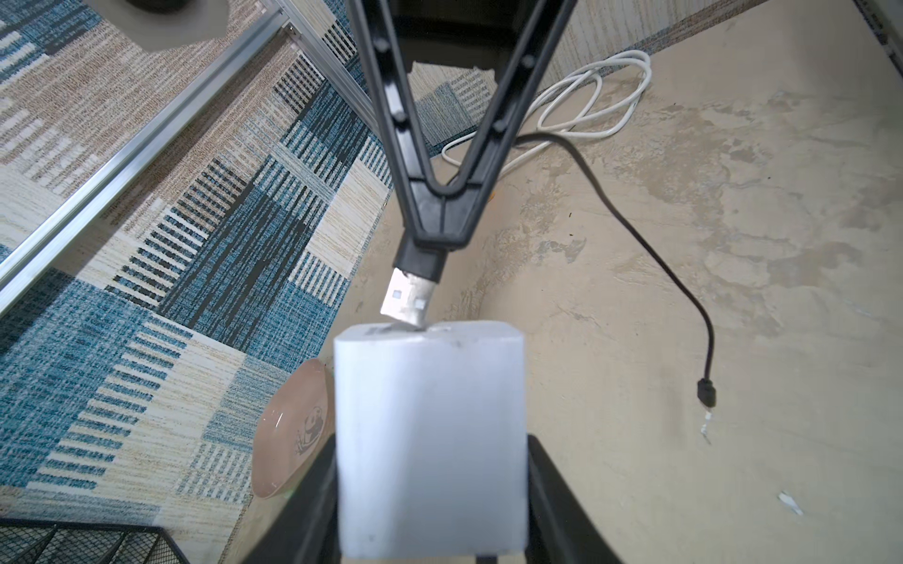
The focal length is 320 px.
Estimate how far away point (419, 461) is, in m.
0.072
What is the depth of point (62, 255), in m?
0.410
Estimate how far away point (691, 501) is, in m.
0.207
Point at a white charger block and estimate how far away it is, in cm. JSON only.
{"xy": [431, 402], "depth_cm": 7.3}
